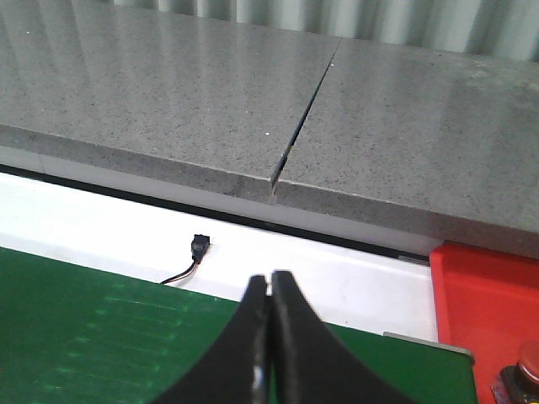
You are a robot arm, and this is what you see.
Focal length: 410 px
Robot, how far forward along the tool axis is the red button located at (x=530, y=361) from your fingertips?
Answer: About 189 mm.
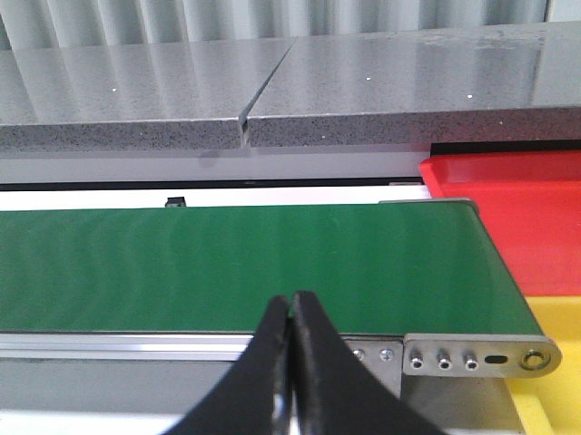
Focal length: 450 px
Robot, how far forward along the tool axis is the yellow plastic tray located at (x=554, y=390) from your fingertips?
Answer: About 134 mm.
